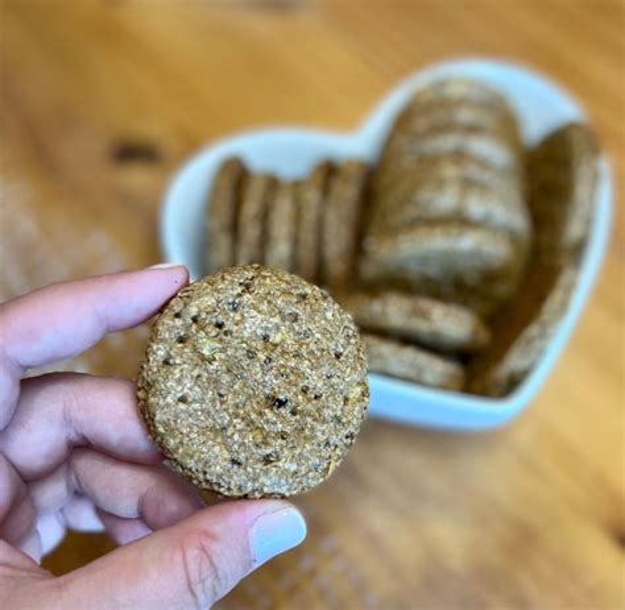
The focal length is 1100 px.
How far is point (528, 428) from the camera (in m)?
0.373
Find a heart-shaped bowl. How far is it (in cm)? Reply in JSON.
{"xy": [367, 145], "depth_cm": 41.1}
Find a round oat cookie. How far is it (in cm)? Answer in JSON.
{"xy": [253, 384], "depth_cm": 25.9}
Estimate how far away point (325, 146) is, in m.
0.406
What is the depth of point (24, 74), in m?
0.473
